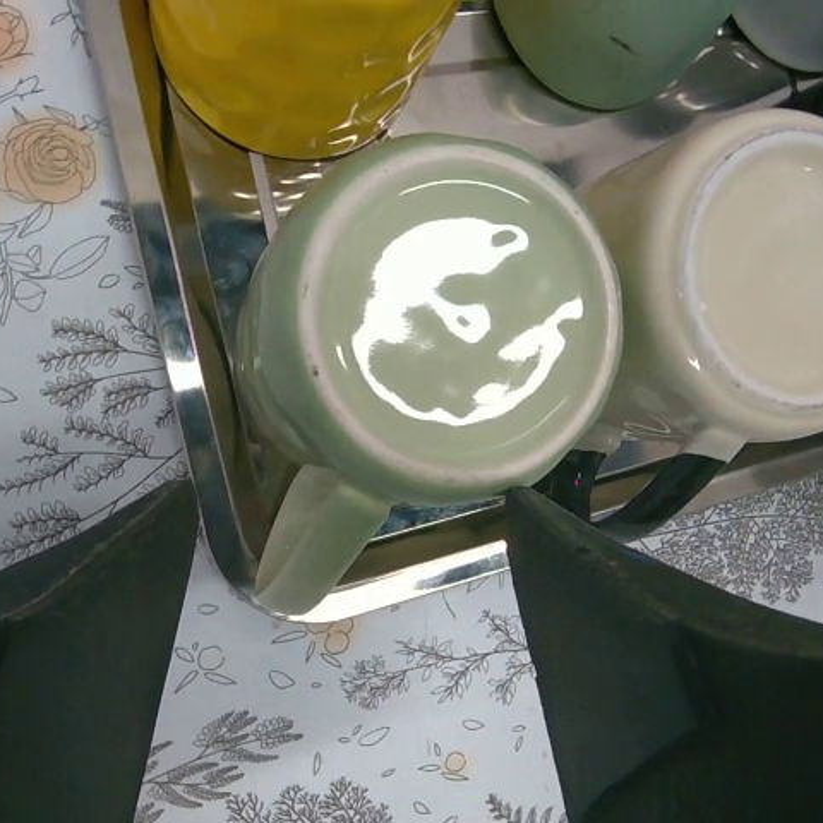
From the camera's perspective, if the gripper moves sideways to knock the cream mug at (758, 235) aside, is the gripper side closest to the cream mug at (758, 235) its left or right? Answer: right
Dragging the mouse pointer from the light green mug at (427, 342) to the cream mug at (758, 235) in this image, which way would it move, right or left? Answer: right
